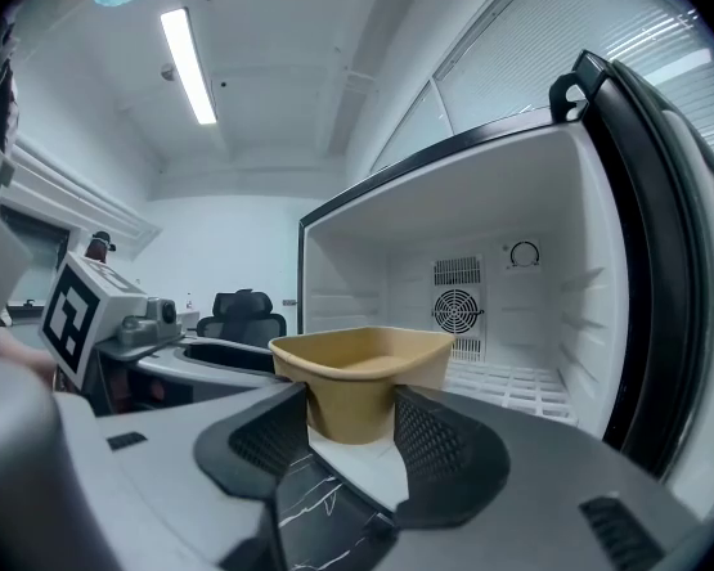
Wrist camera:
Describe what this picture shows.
A gripper holds a tan paper-like bowl in front of an open, empty mini fridge with a white interior, in a white room with an office chair in the background.

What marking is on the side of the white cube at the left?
A black and white square marker

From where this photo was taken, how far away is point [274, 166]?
2.46 m

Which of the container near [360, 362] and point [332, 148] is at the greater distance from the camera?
point [332, 148]

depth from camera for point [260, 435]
0.05 m

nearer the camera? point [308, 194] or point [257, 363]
point [257, 363]

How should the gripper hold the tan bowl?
Grip it gently and keep it level so the sides don't get crushed.

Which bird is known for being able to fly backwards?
The hummingbird

